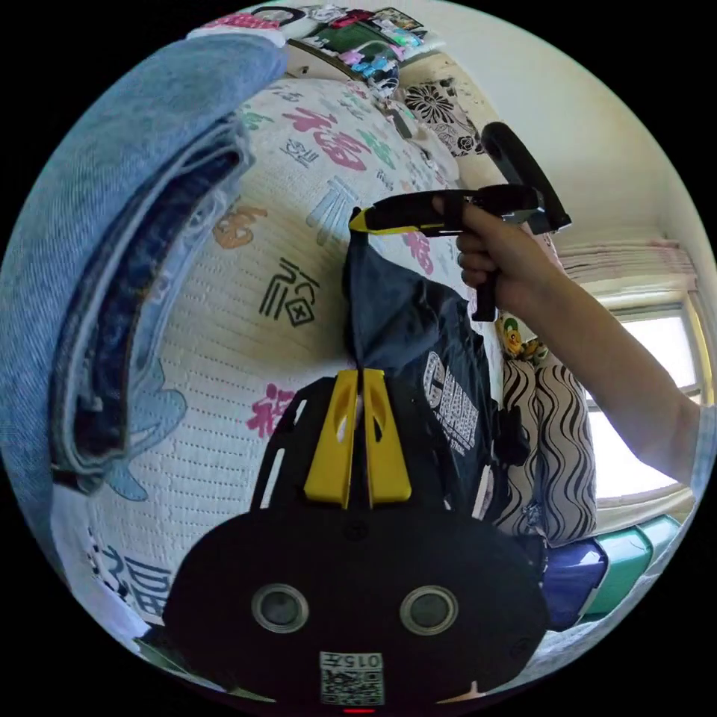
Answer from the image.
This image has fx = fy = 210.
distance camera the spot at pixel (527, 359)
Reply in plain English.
About 118.5cm.
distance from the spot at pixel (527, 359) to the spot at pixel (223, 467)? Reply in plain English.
Around 164.7cm.
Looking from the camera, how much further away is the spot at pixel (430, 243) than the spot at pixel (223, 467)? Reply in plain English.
33.4cm farther.
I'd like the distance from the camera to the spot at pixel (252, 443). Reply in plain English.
About 15.6cm.
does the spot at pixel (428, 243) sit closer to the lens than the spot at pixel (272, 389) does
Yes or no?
no
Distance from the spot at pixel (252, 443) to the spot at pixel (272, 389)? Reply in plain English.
It comes to 5.0cm.
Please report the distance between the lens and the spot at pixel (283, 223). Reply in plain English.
Its depth is about 18.8cm.
